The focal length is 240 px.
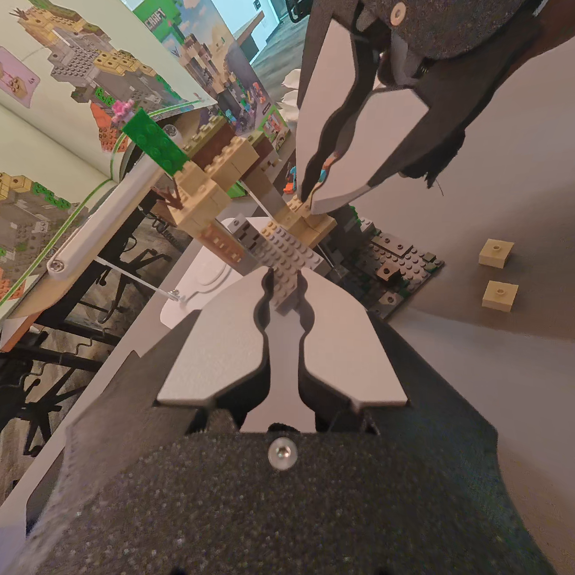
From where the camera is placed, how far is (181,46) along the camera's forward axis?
1.180 ft

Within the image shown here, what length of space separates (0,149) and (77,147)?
0.191ft

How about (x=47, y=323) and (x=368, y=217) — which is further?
(x=47, y=323)

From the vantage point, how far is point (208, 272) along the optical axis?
39.5 cm

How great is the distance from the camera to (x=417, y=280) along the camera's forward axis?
0.706 feet

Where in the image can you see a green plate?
(155, 143)

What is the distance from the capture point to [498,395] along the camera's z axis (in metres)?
0.156

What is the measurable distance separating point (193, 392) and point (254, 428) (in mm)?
200

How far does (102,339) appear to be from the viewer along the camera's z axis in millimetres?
1620

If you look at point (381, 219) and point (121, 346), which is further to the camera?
point (121, 346)

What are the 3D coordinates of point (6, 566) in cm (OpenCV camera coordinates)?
(-37.1, 36.7, 31.8)

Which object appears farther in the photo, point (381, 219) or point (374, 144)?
point (381, 219)

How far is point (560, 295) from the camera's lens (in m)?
0.164

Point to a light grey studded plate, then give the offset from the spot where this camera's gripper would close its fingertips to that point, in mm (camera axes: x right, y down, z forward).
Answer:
[287, 260], offset (2, -11, 35)

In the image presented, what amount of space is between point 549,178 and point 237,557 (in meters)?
0.312

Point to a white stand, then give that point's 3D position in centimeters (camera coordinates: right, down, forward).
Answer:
[102,214], at (-19.3, -7.6, 25.2)

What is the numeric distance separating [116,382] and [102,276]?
2000mm

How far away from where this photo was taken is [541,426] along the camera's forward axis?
140 mm

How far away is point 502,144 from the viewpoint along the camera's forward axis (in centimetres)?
24.1

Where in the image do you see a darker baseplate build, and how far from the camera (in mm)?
(389, 273), 217 mm

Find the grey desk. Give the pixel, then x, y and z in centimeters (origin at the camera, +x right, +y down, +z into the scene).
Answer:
(497, 358), at (14.4, 4.8, 16.5)

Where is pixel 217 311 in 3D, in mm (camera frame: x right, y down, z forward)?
(-27, 9, 92)

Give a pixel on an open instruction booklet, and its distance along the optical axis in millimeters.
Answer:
[46, 93], 220 millimeters
